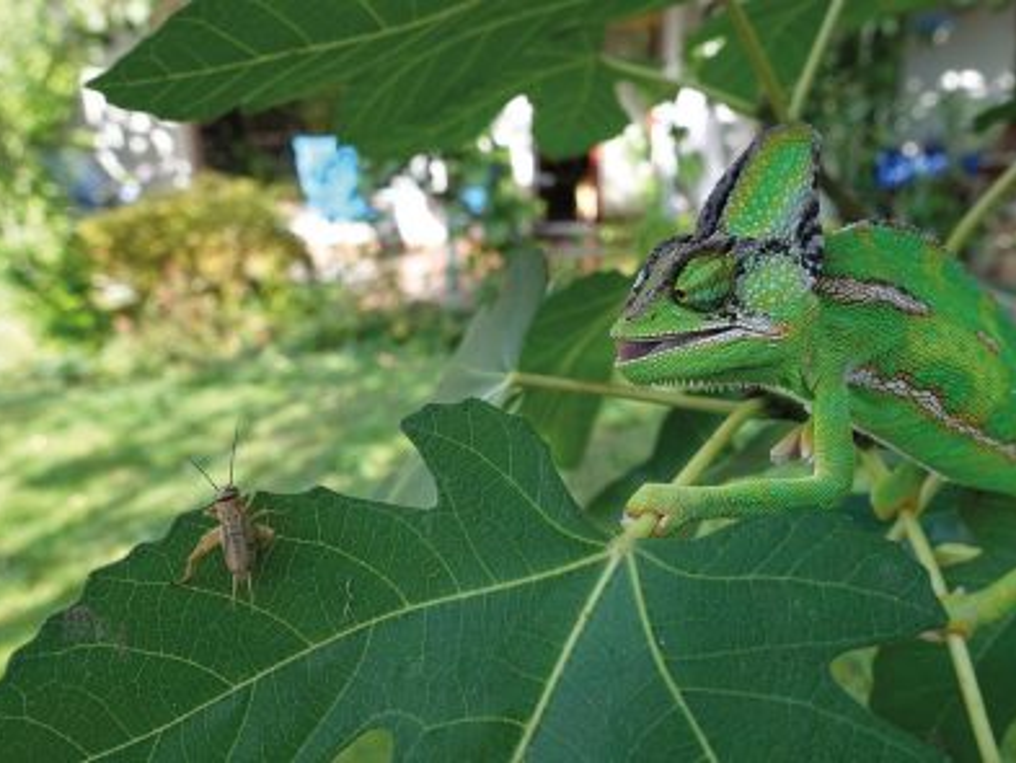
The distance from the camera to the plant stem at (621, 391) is 493 mm.
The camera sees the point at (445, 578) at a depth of 399 mm.
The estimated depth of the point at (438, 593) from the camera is 398 mm.
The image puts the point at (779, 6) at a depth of 575 mm.
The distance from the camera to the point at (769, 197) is 405 mm.
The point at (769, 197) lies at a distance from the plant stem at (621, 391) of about 103 mm.
